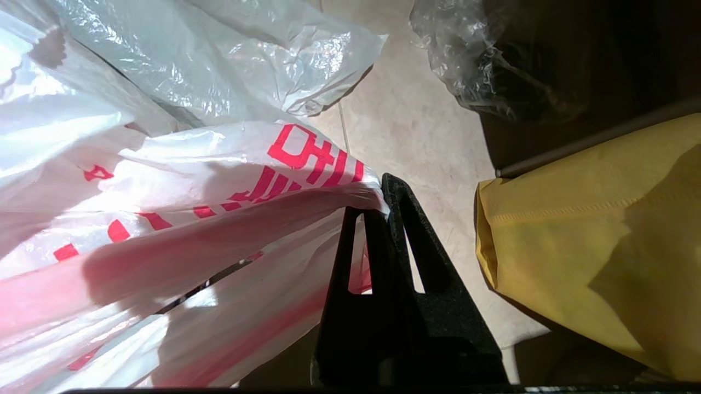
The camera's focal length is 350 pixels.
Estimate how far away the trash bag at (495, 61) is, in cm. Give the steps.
Physical size ≈ 20.8 cm
Edge pixels: (429, 61), (589, 61)
Size in the image = 589 − 429 = 160 px
Distance = focal length × physical size ÷ size in the image = 350 × 20.8 ÷ 160 = 45.5 cm
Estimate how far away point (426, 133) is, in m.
0.507
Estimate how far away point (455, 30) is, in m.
0.484
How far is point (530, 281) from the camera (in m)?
0.436
